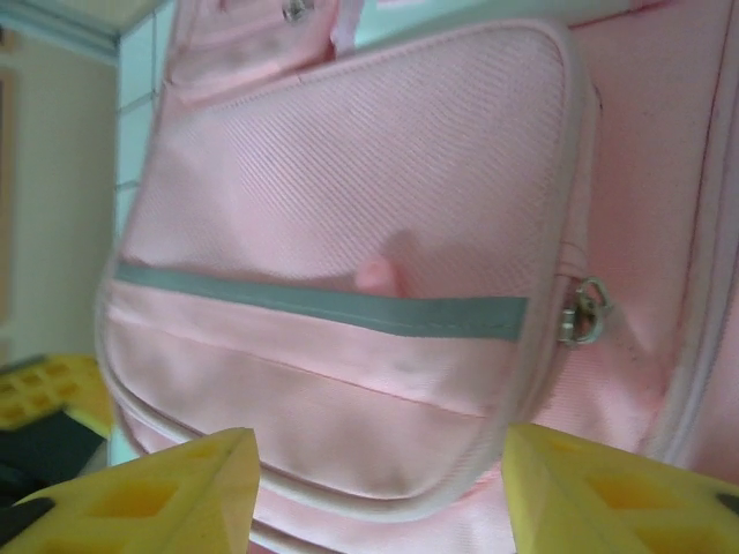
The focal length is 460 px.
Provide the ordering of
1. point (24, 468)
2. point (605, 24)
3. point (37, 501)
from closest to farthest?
point (37, 501) → point (605, 24) → point (24, 468)

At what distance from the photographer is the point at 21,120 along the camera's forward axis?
1.936ft

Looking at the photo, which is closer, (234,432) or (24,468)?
(234,432)

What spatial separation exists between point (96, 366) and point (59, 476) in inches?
2.23

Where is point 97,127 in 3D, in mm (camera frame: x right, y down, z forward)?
(-389, -221, 647)

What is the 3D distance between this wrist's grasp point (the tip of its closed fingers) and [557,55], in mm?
131

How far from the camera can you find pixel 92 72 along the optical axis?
0.644m

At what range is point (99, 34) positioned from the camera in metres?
0.633

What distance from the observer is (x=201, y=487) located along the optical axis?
67 mm

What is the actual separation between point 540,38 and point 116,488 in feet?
0.545

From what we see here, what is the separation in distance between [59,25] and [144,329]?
24.04 inches

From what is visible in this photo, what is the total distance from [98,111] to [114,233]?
0.603 feet

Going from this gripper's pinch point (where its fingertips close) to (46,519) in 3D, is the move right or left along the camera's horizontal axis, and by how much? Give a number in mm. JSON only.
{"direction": "left", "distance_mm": 45}

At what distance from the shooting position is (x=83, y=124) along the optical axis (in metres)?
0.636

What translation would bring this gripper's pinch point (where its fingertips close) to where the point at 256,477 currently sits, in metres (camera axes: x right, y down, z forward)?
(-0.025, 0.006, 0.001)

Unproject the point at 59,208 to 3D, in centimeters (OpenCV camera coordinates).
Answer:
(-42.3, -10.1, 61.7)

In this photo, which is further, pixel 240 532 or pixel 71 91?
pixel 71 91

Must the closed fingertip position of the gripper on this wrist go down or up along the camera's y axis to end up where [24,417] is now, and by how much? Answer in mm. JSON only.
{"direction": "down", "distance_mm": 31}

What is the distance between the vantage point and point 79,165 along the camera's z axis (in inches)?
24.90

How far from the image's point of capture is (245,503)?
8.6 cm

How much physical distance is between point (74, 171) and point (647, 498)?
743 mm

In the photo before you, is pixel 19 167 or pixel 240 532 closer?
pixel 240 532

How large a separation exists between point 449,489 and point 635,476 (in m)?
0.074

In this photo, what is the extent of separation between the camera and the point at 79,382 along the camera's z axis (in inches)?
9.44

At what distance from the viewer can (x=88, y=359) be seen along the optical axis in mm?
254

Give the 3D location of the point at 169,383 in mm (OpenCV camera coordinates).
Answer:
(-90, 46, 203)

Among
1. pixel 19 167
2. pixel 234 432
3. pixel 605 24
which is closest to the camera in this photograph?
pixel 234 432
